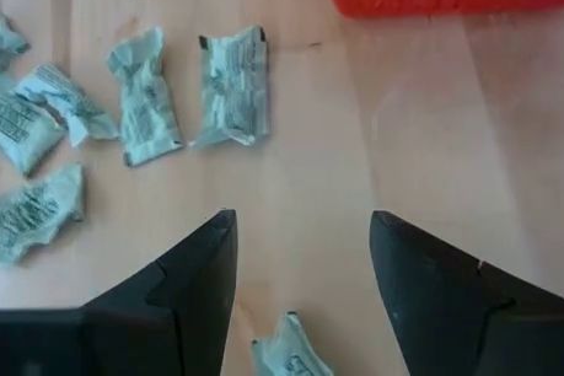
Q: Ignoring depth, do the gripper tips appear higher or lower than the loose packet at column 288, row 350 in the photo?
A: higher
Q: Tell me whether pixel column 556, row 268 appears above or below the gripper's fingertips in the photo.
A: below
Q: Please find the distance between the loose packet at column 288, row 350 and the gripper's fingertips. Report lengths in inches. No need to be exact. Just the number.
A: 2
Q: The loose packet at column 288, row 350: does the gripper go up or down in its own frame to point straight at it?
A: down
